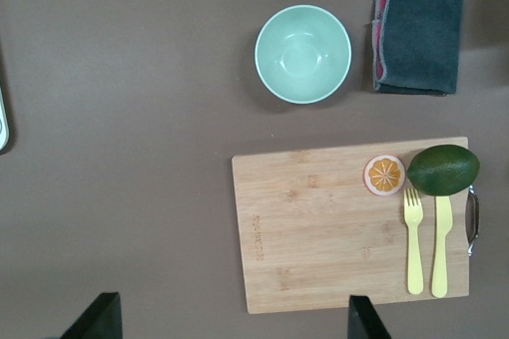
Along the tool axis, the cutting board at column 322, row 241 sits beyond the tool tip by 384 millimetres.
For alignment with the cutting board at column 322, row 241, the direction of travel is right.
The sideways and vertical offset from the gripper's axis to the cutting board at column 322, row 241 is 99 millimetres to the right and 98 millimetres down.
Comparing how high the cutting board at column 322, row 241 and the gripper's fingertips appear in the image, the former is higher.
